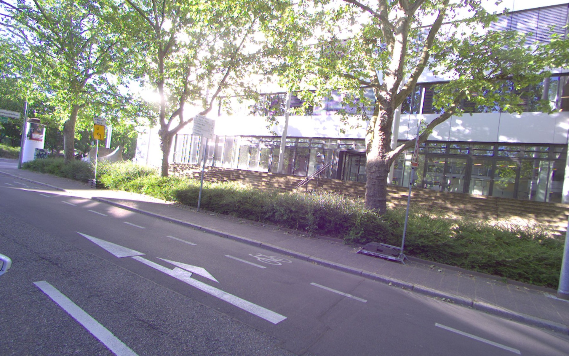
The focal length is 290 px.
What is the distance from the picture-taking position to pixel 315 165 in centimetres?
2462

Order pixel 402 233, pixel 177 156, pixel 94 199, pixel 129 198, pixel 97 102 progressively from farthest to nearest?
pixel 177 156
pixel 97 102
pixel 129 198
pixel 94 199
pixel 402 233

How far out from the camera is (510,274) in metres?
6.46

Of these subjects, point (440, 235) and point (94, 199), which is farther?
point (94, 199)

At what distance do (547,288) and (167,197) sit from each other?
1259 cm

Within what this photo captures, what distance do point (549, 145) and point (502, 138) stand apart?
2.18 metres

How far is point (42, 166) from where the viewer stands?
65.2ft

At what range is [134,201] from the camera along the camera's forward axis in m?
12.2

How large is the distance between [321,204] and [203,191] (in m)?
5.55

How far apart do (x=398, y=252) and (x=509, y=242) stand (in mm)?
2794

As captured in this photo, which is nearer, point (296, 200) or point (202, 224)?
point (202, 224)

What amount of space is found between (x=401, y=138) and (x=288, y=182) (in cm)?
836

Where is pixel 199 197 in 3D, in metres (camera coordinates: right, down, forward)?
(-3.54, 0.44, 11.93)

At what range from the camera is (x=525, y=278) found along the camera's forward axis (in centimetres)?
638

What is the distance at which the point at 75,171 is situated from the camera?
17.1 meters

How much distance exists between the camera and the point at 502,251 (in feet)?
22.7

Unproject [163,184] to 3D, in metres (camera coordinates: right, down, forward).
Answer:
(-5.64, -0.07, 13.47)

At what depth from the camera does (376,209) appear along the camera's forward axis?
28.2ft

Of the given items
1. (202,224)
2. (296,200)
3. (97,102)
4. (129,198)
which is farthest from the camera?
(97,102)

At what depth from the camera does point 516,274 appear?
252 inches

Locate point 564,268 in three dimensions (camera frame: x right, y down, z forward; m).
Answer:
(5.50, 1.57, 5.78)

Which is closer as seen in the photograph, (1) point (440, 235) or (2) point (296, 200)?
(1) point (440, 235)

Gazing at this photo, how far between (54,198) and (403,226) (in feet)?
39.8
